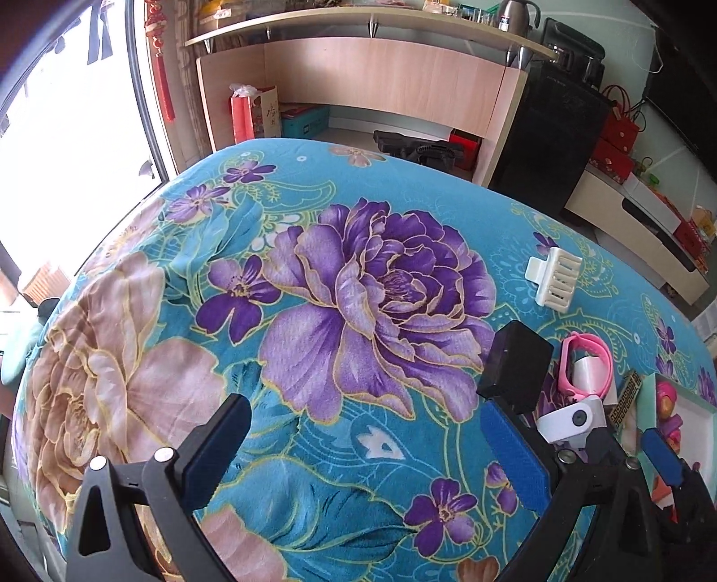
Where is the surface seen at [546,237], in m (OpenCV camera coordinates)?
(0.211, -0.090, 0.259)

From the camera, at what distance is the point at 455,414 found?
16.0cm

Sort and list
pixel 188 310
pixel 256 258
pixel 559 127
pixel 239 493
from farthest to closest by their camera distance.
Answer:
1. pixel 559 127
2. pixel 256 258
3. pixel 188 310
4. pixel 239 493

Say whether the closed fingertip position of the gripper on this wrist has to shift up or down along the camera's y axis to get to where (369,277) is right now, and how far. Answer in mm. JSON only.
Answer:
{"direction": "up", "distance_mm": 65}

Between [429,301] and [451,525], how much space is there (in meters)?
0.159

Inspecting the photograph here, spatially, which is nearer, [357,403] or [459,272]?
[357,403]

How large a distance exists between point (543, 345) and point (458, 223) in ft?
0.503

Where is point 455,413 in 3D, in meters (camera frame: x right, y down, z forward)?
(0.058, 0.062, 0.161)

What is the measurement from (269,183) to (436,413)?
0.932ft

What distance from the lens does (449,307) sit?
0.206m

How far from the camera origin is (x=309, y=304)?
0.194 meters

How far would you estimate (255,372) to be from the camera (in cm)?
16.4

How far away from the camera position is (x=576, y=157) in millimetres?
728

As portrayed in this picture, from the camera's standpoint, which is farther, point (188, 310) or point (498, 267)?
point (498, 267)

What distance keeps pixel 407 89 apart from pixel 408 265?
1229 mm

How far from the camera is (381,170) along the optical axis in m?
0.303

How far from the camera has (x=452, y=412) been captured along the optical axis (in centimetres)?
16.0

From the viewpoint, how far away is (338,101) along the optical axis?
1081 millimetres

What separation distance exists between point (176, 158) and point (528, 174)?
1.629m

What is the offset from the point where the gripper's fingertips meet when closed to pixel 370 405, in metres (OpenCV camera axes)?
(0.004, 0.020, 0.029)

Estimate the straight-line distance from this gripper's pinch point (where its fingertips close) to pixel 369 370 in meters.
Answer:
0.042

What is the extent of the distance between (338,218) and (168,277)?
161 mm

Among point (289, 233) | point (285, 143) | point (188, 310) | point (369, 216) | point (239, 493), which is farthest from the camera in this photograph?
point (285, 143)

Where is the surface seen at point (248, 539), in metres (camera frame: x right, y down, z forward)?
(-0.065, 0.126, 0.107)

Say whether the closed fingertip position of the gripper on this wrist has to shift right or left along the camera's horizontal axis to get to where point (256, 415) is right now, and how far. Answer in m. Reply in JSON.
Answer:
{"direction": "left", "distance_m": 0.064}

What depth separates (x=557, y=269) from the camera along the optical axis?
0.179 meters
